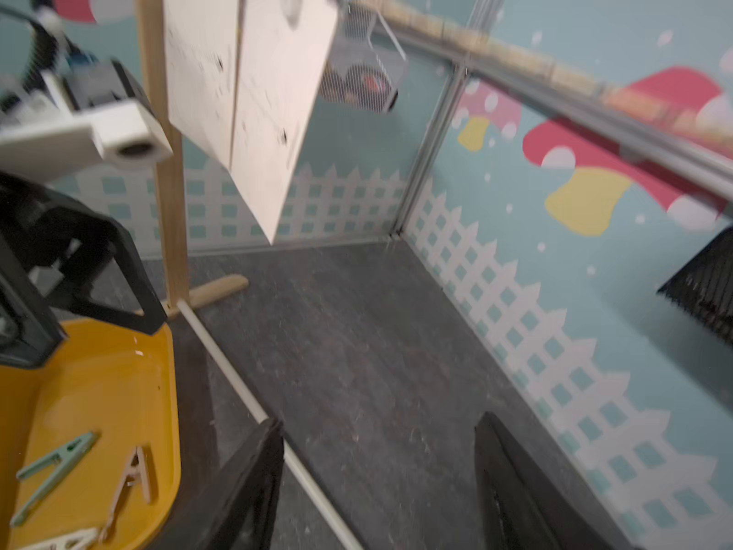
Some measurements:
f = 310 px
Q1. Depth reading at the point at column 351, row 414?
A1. Roughly 0.464 meters.

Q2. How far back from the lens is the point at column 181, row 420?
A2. Roughly 0.394 meters.

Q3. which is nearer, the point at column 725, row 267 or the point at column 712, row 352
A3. The point at column 725, row 267.

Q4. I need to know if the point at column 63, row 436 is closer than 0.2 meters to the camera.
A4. No.

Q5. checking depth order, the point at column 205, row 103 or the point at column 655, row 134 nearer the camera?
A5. The point at column 205, row 103.

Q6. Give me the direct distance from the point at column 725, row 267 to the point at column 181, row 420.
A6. Roughly 0.585 meters.

